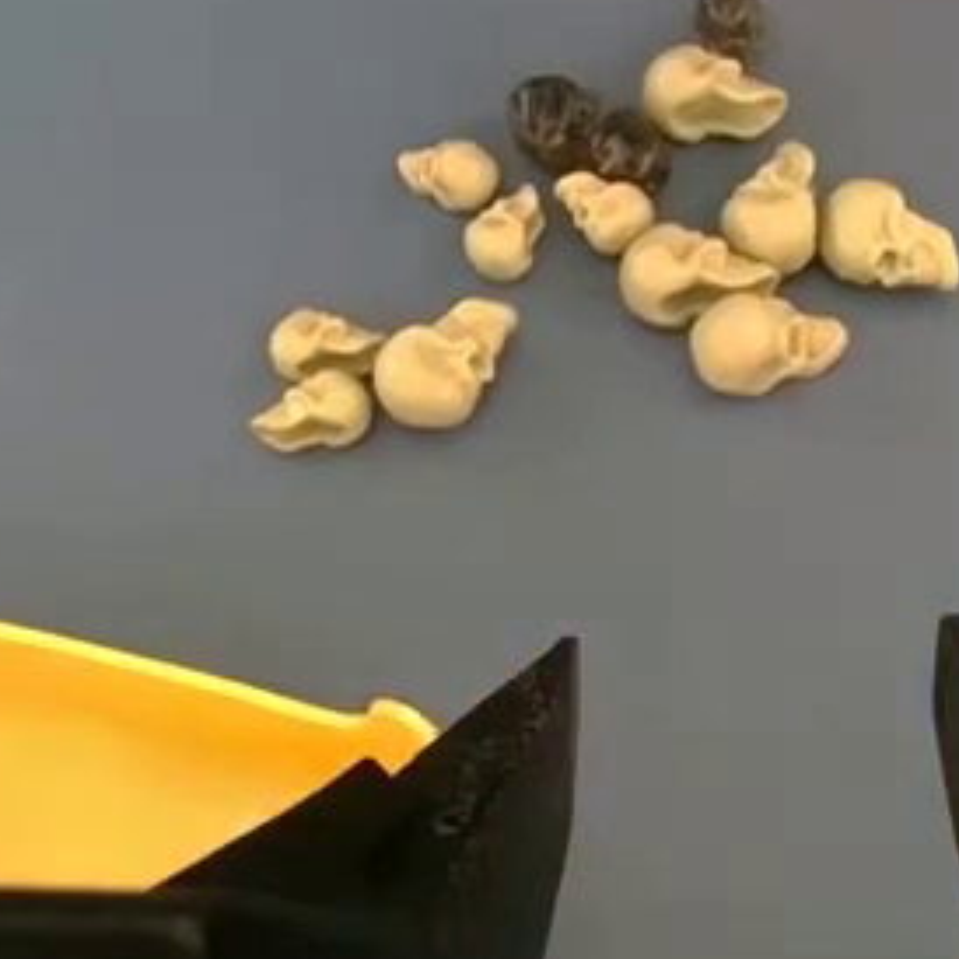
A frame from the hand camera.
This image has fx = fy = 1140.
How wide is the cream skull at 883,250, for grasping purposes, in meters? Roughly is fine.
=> 0.03 meters wide.
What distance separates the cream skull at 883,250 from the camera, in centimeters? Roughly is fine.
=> Maybe 25 centimeters.
